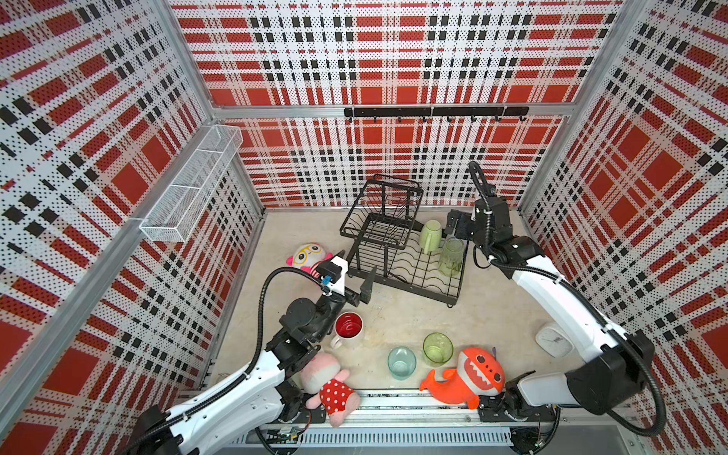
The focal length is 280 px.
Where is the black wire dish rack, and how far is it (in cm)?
(385, 249), 82.3 cm
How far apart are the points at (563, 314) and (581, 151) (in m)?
0.713
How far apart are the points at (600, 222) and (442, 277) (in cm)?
51.0
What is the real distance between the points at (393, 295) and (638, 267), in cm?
68.2
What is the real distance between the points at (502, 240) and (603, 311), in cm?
53.8
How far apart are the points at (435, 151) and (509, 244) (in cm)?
62.9
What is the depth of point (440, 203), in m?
1.277
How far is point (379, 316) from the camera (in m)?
0.920
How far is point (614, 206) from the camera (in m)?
0.787
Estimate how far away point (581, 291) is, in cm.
92.3
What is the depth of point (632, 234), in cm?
72.9
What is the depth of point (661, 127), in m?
0.652
